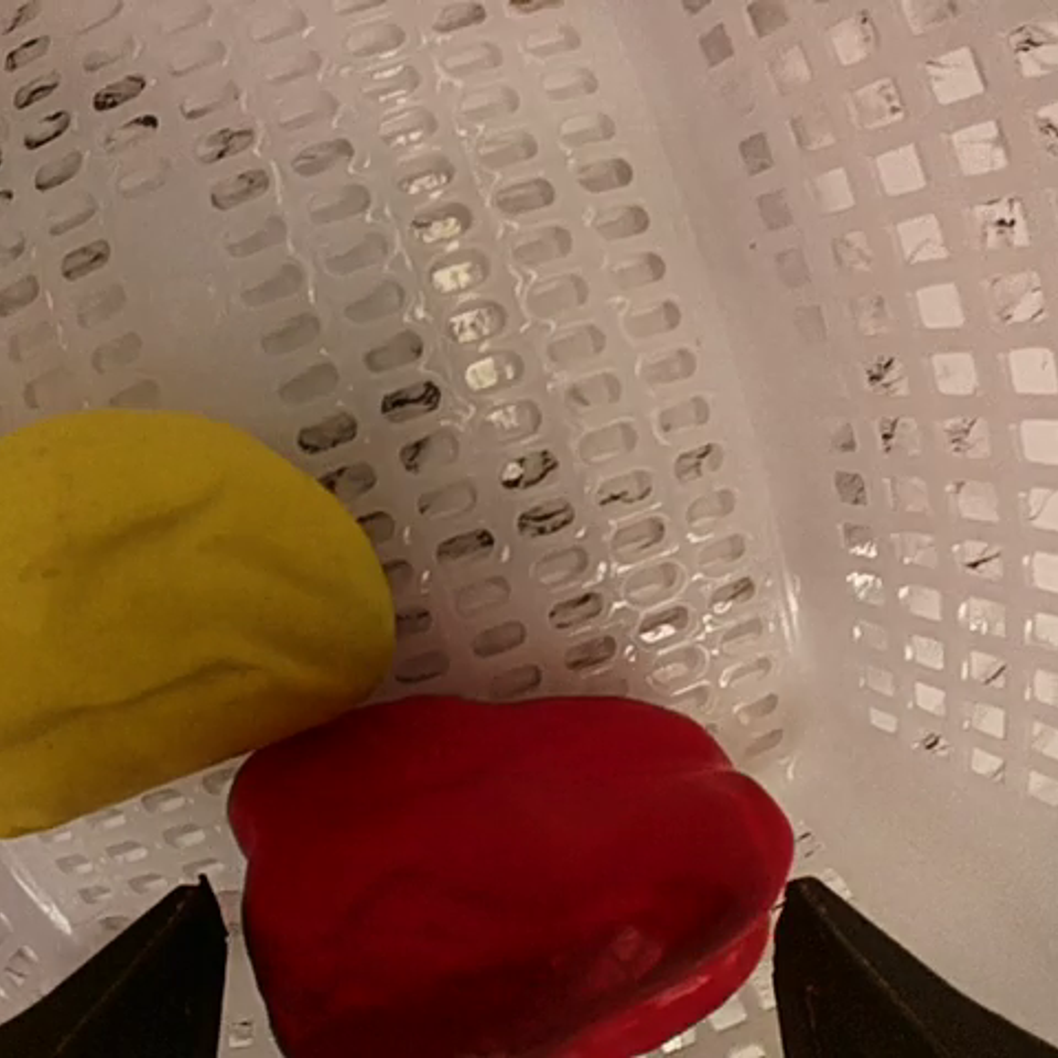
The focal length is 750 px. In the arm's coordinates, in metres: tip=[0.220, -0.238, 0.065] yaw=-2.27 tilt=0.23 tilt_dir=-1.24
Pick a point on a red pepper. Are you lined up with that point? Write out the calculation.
Red pepper: at (532, 880)
Where the gripper would land: (497, 930)
Error right in the picture ≈ 0.005 m
Error up in the picture ≈ 0.011 m
Picture right, in the arm's axes = (cos(yaw), sin(yaw)) = (cos(-2.27), sin(-2.27)) = (-0.644, -0.765)
Picture up, in the arm's axes = (-sin(yaw), cos(yaw)) = (0.765, -0.644)
Move = error right × picture right + error up × picture up = 0.005 × (-0.644, -0.765) + 0.011 × (0.765, -0.644) = (0.005, -0.011) m
Target = tip + move = (0.220, -0.238) + (0.005, -0.011) = (0.225, -0.249) m
Distance to move = √(0.005² + (-0.011)²) = 0.012 m
Lined up (within 0.02 m)? 0.012 < 0.02, so yes
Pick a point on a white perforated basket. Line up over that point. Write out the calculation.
White perforated basket: at (719, 342)
Where the gripper would land: (497, 930)
Error right in the picture ≈ 0.052 m
Error up in the picture ≈ 0.079 m
Picture right, in the arm's axes = (cos(yaw), sin(yaw)) = (cos(-2.27), sin(-2.27)) = (-0.644, -0.765)
Picture up, in the arm's axes = (-sin(yaw), cos(yaw)) = (0.765, -0.644)
Move = error right × picture right + error up × picture up = 0.052 × (-0.644, -0.765) + 0.079 × (0.765, -0.644) = (0.027, -0.091) m
Target = tip + move = (0.220, -0.238) + (0.027, -0.091) = (0.247, -0.329) m
Distance to move = √(0.027² + (-0.091)²) = 0.095 m
Already lined up (within 0.02 m)? 0.095 ≥ 0.02, so no
